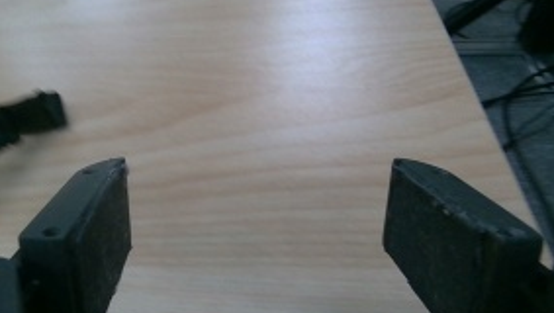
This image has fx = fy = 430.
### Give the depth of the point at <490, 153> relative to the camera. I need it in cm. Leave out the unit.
17

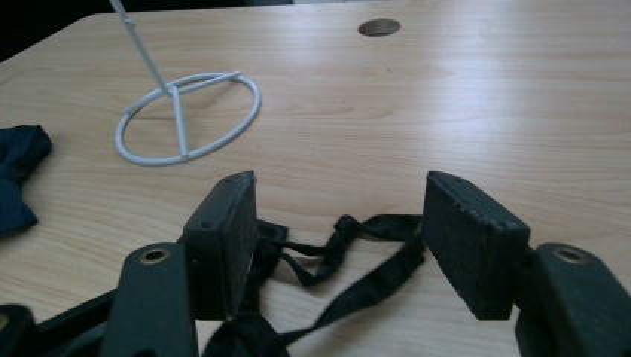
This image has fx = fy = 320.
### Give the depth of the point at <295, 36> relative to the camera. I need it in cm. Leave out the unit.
39

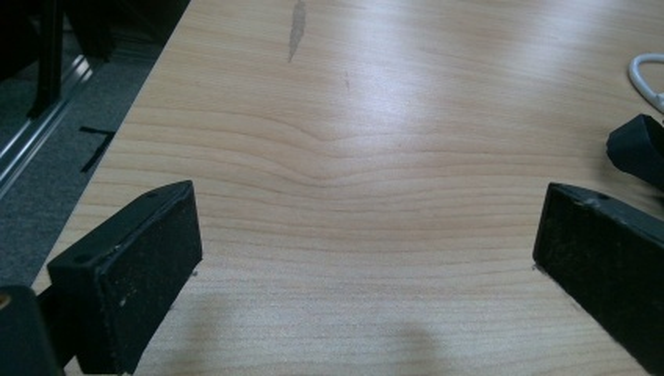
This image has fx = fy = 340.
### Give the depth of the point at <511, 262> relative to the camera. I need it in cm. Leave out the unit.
14

